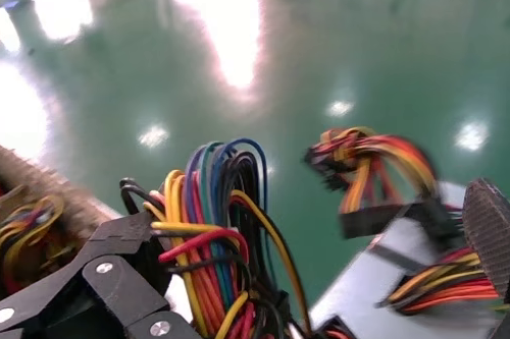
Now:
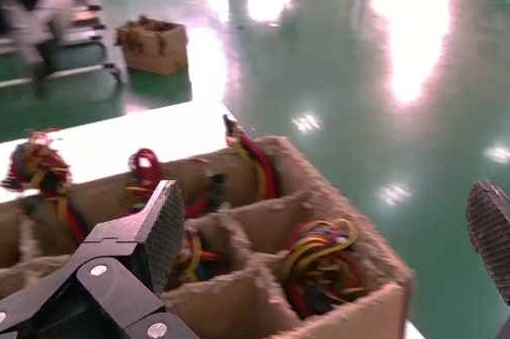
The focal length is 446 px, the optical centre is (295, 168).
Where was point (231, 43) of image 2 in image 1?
[29, 71]
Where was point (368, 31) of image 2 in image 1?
[181, 24]
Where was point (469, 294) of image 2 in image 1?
[326, 240]
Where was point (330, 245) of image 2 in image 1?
[31, 228]
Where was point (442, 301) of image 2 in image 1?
[303, 256]
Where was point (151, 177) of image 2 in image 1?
out of view
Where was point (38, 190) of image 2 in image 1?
out of view
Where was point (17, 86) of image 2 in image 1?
out of view
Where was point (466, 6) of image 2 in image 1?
out of view
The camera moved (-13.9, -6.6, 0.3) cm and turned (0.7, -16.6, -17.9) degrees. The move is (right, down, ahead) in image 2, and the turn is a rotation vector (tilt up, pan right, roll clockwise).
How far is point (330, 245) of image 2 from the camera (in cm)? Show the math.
Match in image 1: (31, 228)
Lens distortion: small
Corrected for the turn = (31, 228) rotated by (-0.7, 16.6, 17.9) degrees = (176, 170)
Shift in x = 176 - 330 = -154 px
Pixels from centre = 176 - 295 = -119 px
Depth = (focal length · move right - pixels from centre · move ahead) / shift = (446 · (-13.9) - (-119) · 0.3) / (-154) = (-6199.4 - (-35.7)) / (-154) = -6163.7 / (-154) = 40.0 cm
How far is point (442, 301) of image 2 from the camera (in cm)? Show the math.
Match in image 1: (303, 256)
Lens distortion: small
Corrected for the turn = (303, 256) rotated by (-0.7, 16.6, 17.9) degrees = (404, 284)
Shift in x = 404 - 442 = -38 px
Pixels from centre = 404 - 295 = 109 px
Depth = (focal length · move right - pixels from centre · move ahead) / shift = (446 · (-13.9) - 109 · 0.3) / (-38) = (-6199.4 - 32.7) / (-38) = -6232.1 / (-38) = 164.0 cm
